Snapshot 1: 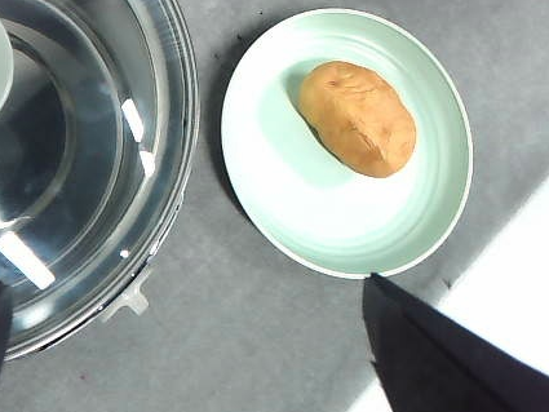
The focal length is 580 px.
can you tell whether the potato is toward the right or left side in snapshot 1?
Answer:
right
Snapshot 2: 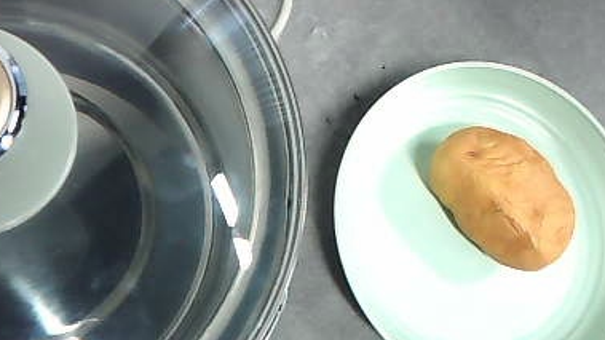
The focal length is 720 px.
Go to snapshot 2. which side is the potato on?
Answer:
right
